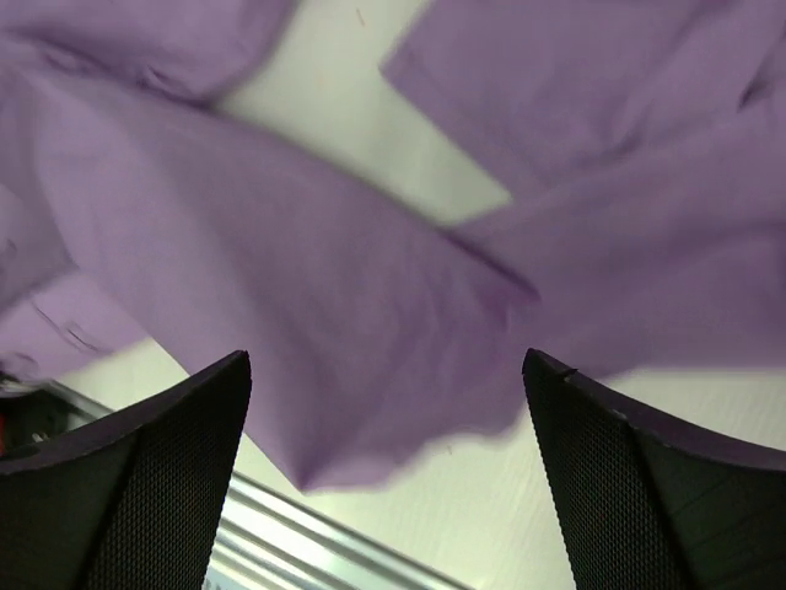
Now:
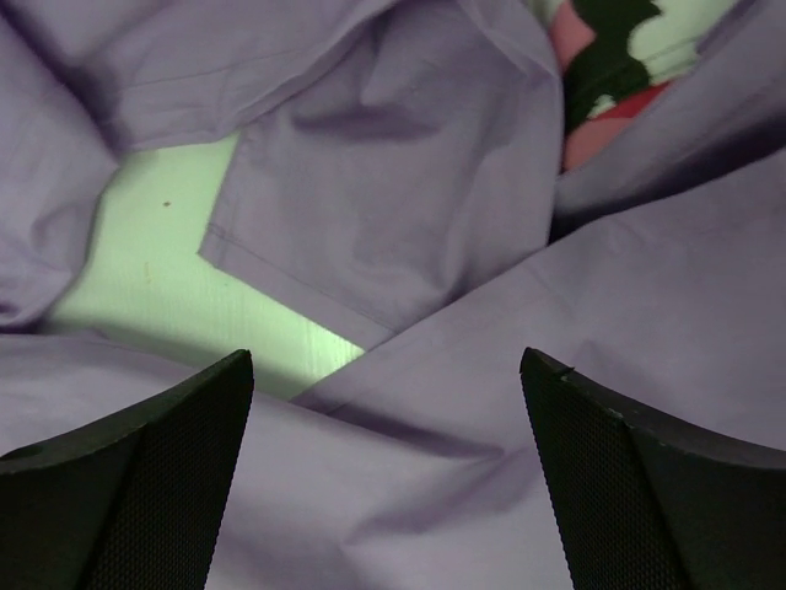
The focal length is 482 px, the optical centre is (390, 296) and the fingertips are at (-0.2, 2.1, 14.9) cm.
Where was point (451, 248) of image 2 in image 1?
[630, 108]
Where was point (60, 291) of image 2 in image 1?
[237, 78]
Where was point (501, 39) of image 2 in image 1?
out of view
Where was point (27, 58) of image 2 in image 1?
out of view
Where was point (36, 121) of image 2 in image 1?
out of view
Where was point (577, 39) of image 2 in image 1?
out of view
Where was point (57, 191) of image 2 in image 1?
out of view
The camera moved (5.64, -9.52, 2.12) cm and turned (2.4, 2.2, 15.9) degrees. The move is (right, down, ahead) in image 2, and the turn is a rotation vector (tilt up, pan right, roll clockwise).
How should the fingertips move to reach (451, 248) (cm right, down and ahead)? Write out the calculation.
Same point in image 1: (630, 108)
Lens distortion: small
Corrected for the turn = (630, 108) rotated by (-2.4, -2.2, -15.9) degrees = (548, 80)
Disparity in y = 80 - 248 = -168 px
Pixels from centre = 80 - 296 = -216 px
Depth = (focal length * move down - pixels from centre * move ahead) / disparity = (482 * (-9.52) - (-216) * 2.12) / (-168) = (-4588.64 - (-457.92)) / (-168) = -4130.72 / (-168) = 24.6 cm
Right of the camera = (x - centre x) * depth / focal length = (451 - 390) * 24.6 / 482 = 3.1 cm
Down from the camera = (y - centre y) * depth / focal length = (248 - 296) * 24.6 / 482 = -2.4 cm
Offset = (right, down, depth) - fingertips = (3.1, -2.4, 24.6) - (-0.2, 2.1, 14.9) = (3.3, -4.5, 9.7) cm
Would closing now pinch that exact spot? no
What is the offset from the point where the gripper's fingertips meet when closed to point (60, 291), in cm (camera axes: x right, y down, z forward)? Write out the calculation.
Same point in image 1: (237, 78)
Lens distortion: small
Corrected for the turn = (237, 78) rotated by (-2.4, -2.2, -15.9) degrees = (168, 151)
Disparity in y = 151 - 291 = -140 px
Pixels from centre = 151 - 296 = -145 px
Depth = (focal length * move down - pixels from centre * move ahead) / disparity = (482 * (-9.52) - (-145) * 2.12) / (-140) = (-4588.64 - (-307.4)) / (-140) = -4281.24 / (-140) = 30.6 cm
Right of the camera ≈ -21.3 cm
Down from the camera ≈ -0.3 cm
Offset = (right, down, depth) - fingertips = (-21.3, -0.3, 30.6) - (-0.2, 2.1, 14.9) = (-21.1, -2.4, 15.7) cm
Would closing now pinch that exact spot? no
